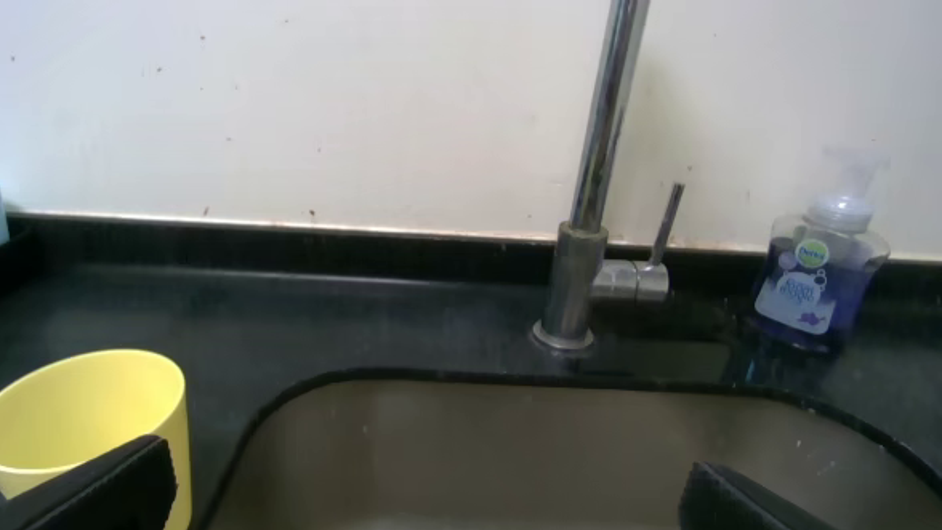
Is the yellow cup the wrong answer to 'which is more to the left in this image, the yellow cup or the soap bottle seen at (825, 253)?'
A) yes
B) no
B
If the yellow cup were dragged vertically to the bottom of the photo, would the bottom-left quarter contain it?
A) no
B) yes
B
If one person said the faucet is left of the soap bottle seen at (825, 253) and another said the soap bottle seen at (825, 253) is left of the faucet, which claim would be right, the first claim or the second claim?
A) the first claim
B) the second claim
A
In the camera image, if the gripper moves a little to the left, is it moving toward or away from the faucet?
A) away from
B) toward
A
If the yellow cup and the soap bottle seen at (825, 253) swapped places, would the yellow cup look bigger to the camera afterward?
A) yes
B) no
B
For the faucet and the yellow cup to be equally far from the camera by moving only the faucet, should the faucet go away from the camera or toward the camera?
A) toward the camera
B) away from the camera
A
